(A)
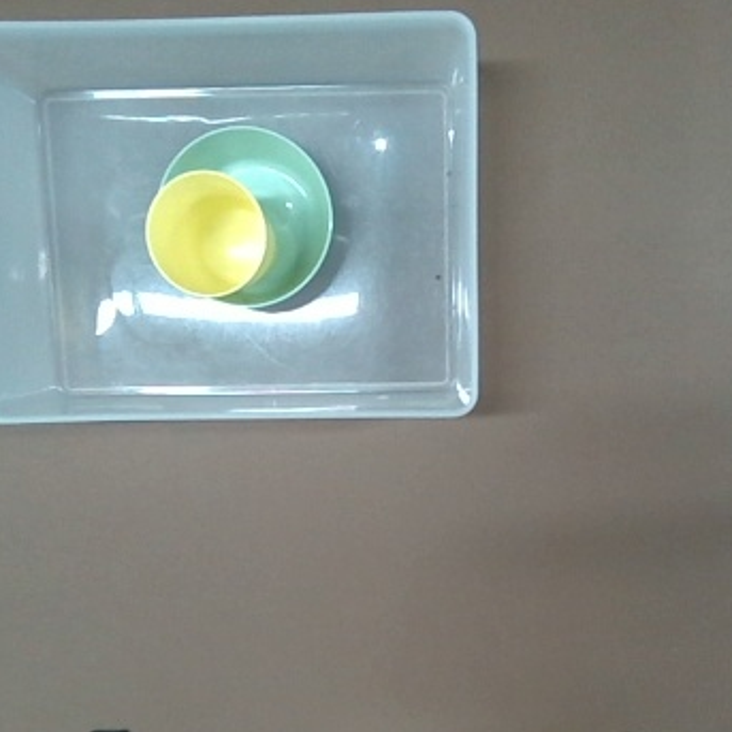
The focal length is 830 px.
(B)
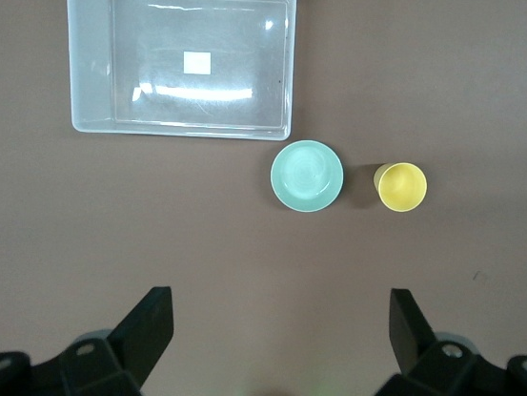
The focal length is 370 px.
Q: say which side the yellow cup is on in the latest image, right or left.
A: right
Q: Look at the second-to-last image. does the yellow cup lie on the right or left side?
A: left
